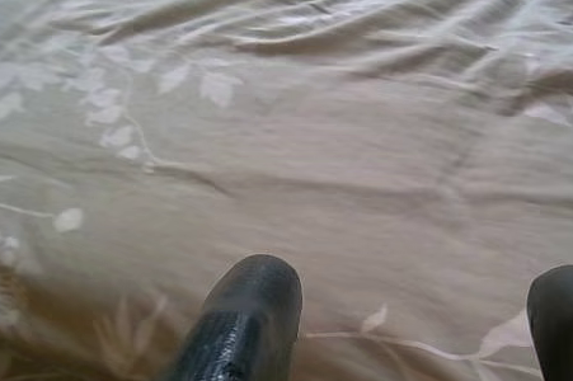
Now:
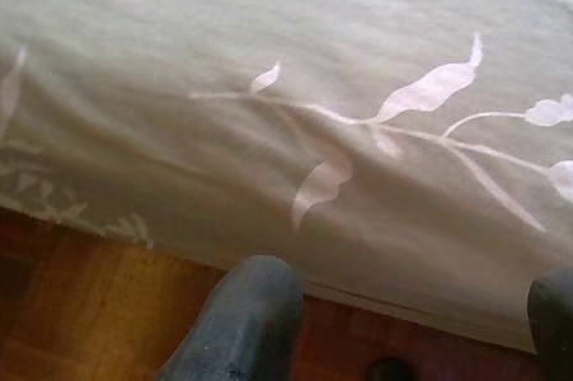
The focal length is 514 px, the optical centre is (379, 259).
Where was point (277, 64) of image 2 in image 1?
[384, 306]
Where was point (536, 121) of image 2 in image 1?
out of view
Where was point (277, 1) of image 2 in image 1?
[382, 254]
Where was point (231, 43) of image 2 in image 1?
[343, 289]
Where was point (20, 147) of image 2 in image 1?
[141, 380]
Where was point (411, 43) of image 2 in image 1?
[502, 286]
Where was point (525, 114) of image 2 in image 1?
out of view
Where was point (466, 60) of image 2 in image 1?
hidden
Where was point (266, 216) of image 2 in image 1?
out of view
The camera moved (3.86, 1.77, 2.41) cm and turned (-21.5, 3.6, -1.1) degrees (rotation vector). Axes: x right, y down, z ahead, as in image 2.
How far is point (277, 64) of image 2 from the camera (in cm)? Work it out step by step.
Same point in image 1: (384, 306)
Lens distortion: small
Corrected for the turn = (384, 306) rotated by (21.5, -3.6, 1.1) degrees = (352, 109)
Parallax in x = 352 − 277 = 75 px
Pixels from centre = 352 − 379 = -27 px
Depth = (focal length × move right − pixels from centre × move ahead) / parallax = (514 × 3.86 − (-27) × 2.41) / 75 = (1984.04 − (-65.07)) / 75 = 2049.11 / 75 = 27.3 cm
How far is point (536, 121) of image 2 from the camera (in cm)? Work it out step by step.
Same point in image 1: out of view, so can't triangulate
Depth ≈ 26.1 cm
